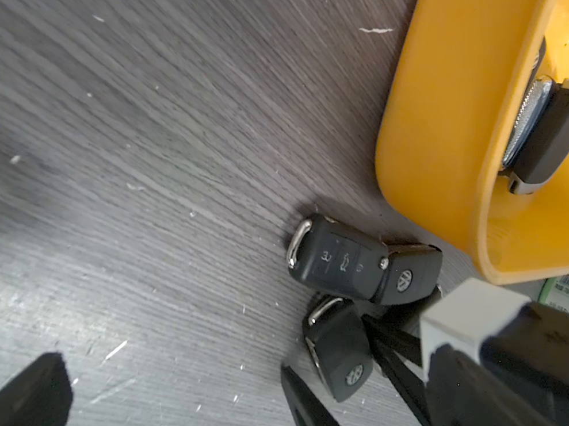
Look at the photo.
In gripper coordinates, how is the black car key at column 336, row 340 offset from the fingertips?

Right: 0.050 meters, then down: 0.089 meters, then forward: 0.083 meters.

